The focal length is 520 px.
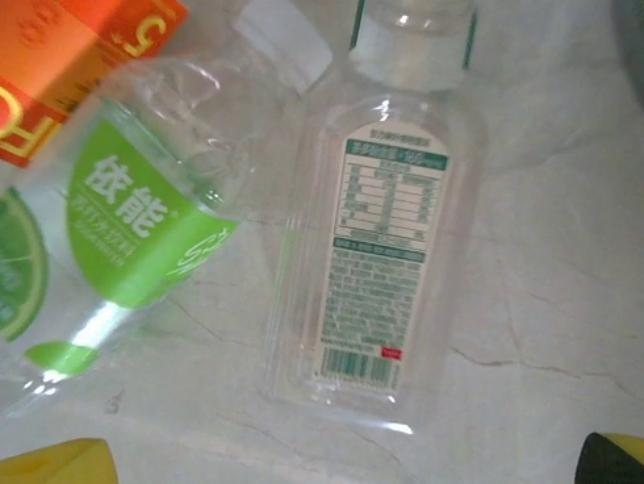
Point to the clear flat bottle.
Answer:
(377, 241)

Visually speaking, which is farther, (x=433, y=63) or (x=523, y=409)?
(x=523, y=409)

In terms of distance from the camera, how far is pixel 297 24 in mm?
170

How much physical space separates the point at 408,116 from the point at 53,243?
11.2 centimetres

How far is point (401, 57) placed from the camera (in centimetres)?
16.8

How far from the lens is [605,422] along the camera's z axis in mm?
201

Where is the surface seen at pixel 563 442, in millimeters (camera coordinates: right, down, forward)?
(98, 81, 202)

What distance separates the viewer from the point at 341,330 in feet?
0.494

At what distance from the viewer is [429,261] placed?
0.485 feet

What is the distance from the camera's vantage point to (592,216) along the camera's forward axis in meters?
0.199

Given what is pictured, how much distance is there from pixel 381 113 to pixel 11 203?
116 mm

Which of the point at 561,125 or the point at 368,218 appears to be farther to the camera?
the point at 561,125

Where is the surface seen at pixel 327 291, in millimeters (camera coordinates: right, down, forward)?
(2, 14, 150)

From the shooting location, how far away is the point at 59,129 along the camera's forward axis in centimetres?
16.6

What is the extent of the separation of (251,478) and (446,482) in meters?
0.081

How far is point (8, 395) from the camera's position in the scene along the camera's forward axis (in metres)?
0.168

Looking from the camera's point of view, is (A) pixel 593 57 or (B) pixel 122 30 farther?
(A) pixel 593 57

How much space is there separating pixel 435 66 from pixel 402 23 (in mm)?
19
